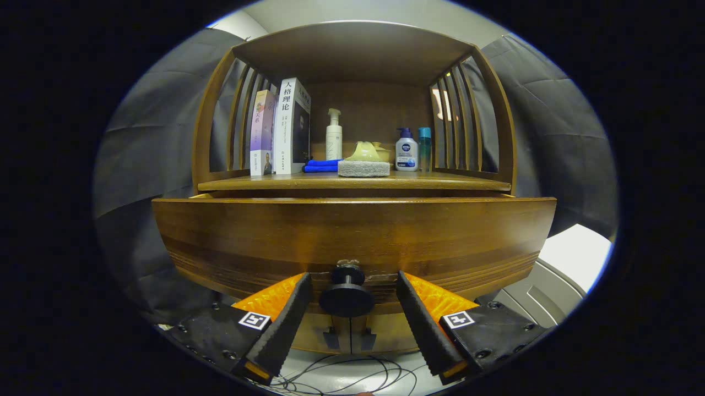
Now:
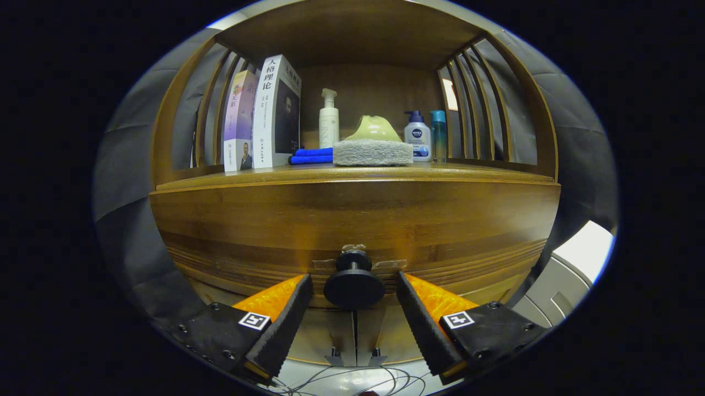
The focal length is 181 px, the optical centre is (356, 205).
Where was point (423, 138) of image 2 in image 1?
[411, 152]
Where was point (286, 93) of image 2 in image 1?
[300, 112]
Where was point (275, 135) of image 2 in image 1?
[293, 149]
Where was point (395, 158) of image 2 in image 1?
[376, 172]
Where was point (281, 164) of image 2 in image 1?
[296, 171]
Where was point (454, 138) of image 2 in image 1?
[439, 149]
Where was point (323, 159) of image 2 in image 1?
[330, 169]
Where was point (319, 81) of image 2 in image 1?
[326, 98]
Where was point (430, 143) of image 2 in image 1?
[417, 155]
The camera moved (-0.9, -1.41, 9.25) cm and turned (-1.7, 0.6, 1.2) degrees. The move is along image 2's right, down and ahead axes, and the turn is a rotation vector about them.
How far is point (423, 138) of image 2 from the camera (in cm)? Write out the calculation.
In image 1: (411, 152)
Lens distortion: too large to triangulate
Estimated depth ≈ 35.9 cm
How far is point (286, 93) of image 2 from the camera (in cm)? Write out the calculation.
In image 1: (300, 112)
Lens distortion: too large to triangulate
Estimated depth ≈ 26.9 cm
